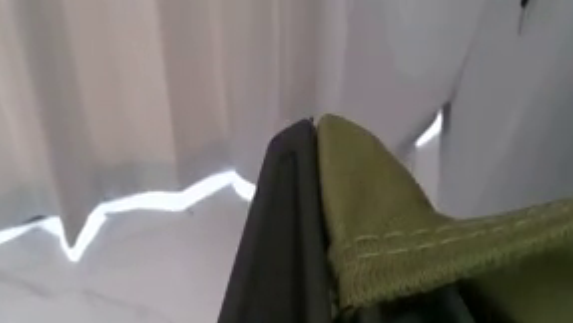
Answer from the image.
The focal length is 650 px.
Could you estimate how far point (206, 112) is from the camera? Depth: 127.1 centimeters.
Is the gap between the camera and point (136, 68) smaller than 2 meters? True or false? true
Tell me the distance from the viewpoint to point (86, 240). Point (86, 240) sits about 122.7 centimeters away.
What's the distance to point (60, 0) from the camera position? 102.9 centimeters from the camera.
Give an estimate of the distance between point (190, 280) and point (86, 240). Best guess: 22.6 centimeters.
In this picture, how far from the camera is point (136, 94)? Roughly 117.8 centimeters.
